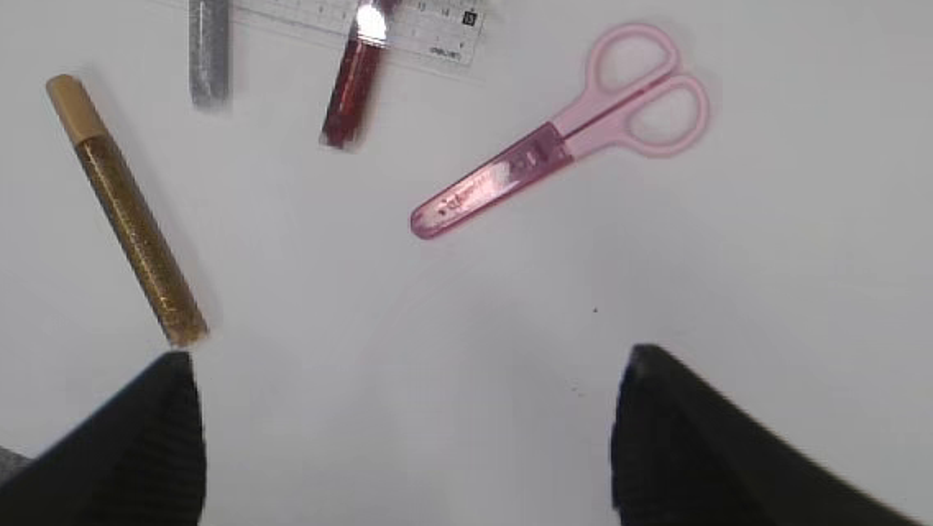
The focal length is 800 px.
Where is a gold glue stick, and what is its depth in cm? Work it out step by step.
Location: (147, 249)
Edges: (59, 75), (193, 343)
Span in pixels = sqrt((193 - 59)**2 + (343 - 75)**2) = 300 px
Actual span ~ 13.1 cm
Distance = focal length * actual span / span in pixels = 800 * 13.1 / 300 = 34.9 cm
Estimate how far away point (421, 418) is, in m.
0.322
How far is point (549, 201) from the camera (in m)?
0.317
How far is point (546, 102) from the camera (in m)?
0.319
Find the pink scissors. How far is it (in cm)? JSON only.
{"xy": [595, 122], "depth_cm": 31.4}
